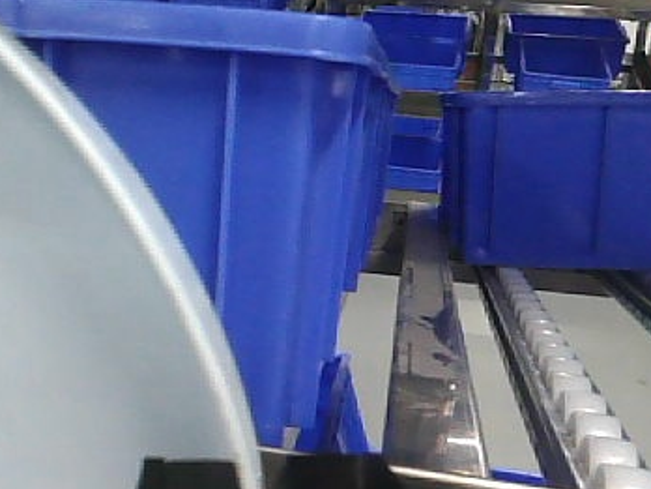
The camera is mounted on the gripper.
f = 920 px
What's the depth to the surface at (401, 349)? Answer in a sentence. The z-distance from the camera to the surface at (401, 349) is 492 millimeters.
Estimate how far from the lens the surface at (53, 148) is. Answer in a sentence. The surface at (53, 148) lies at roughly 124 millimeters from the camera.
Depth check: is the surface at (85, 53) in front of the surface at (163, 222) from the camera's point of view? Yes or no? No
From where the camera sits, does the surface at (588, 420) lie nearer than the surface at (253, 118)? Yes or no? No
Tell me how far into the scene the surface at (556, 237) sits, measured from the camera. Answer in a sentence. The surface at (556, 237) has a depth from the camera of 942 millimeters.
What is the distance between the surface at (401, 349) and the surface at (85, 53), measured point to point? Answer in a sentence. Going straight from the surface at (401, 349) to the surface at (85, 53) covers 243 millimeters.
